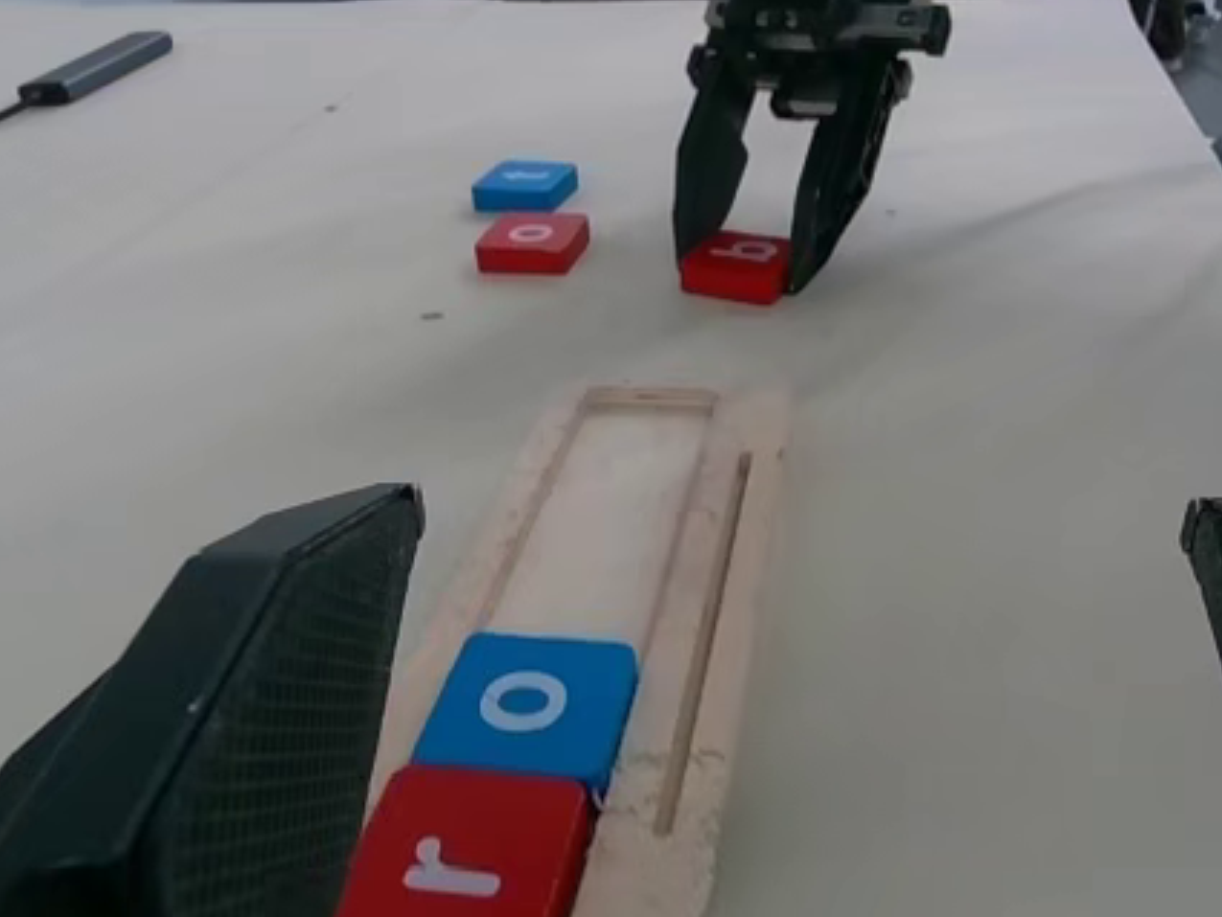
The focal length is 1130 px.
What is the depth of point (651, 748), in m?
0.192
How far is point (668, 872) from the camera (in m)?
0.171
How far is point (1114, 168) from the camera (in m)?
0.455
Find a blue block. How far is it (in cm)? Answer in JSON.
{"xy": [536, 705], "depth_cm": 19.2}
